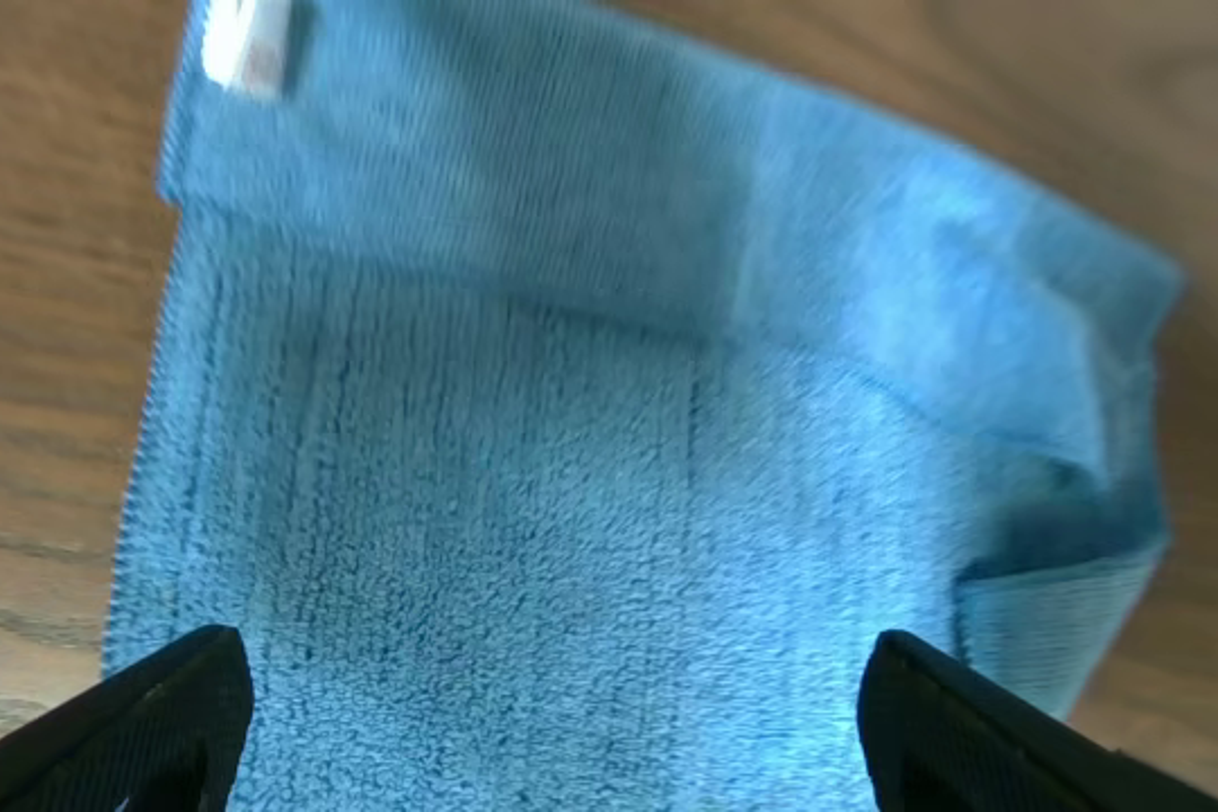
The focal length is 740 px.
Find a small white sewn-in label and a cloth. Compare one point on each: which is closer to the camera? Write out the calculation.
Small white sewn-in label: at (244, 34), depth ≈ 16.7 cm
Cloth: at (650, 391), depth ≈ 19.7 cm
Compare the depths: 16.7 < 19.7
Closer to the camera: small white sewn-in label
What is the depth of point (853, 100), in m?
0.229
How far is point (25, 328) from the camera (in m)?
0.152
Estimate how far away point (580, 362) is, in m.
0.192
